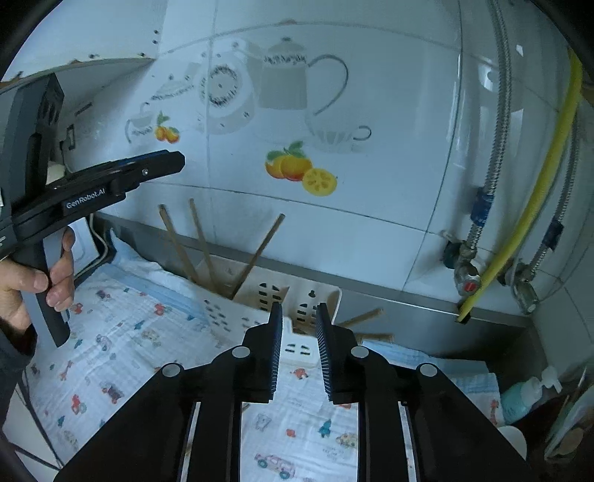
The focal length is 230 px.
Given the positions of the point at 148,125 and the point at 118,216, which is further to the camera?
the point at 118,216

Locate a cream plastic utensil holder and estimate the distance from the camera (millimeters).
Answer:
[256, 315], 260 millimeters

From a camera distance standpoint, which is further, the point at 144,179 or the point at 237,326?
the point at 237,326

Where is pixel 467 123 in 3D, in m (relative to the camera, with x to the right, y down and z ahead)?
(0.201, -0.152, 0.179)

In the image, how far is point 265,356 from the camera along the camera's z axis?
0.256 ft

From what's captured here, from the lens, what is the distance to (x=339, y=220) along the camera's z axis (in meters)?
0.305

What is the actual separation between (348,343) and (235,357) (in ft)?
0.151

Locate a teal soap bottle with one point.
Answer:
(523,397)

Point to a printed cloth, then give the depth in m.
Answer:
(122, 352), 0.295 m

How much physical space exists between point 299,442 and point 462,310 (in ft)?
1.046

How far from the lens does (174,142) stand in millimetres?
312

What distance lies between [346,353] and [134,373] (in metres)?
0.382

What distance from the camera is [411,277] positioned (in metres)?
0.314

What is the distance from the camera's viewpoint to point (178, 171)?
0.539ft

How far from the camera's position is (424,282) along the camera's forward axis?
311 millimetres

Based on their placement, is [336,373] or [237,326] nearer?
[336,373]

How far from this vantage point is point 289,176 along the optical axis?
29.3 centimetres

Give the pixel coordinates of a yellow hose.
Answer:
(538,208)

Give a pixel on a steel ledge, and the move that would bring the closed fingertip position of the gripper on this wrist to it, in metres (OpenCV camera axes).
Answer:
(389, 297), offset (0.141, 0.032, 0.194)

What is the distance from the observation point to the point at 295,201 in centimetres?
31.1

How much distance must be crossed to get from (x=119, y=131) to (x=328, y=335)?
544mm

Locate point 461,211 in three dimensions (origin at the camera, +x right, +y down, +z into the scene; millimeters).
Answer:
(215, -53, 239)
